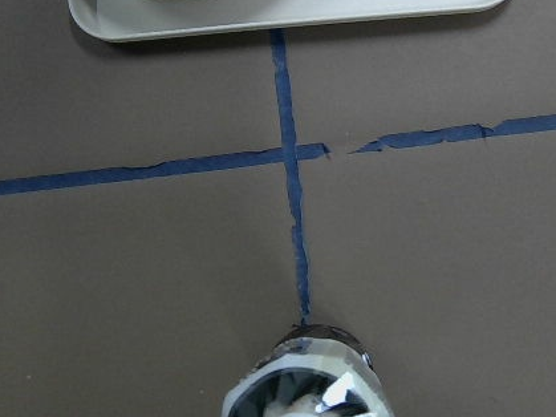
how far away is the spot at pixel (146,388) from the camera in this shot
about 39.6 cm

how far away is the spot at pixel (41,379) from the camera in this shot
about 40.4 cm

how far away is the spot at pixel (97,415) from the camera in this shot
about 39.7 cm

how far away is the spot at pixel (496,318) from the camera in this shot
about 37.8 cm

how far away is the spot at pixel (73,93) from the camera in this shot
about 42.6 cm

how far away is the spot at pixel (89,217) from the camera in this shot
about 41.4 cm

Checking: how far is the spot at pixel (181,190) from my camera right now?
about 40.9 cm

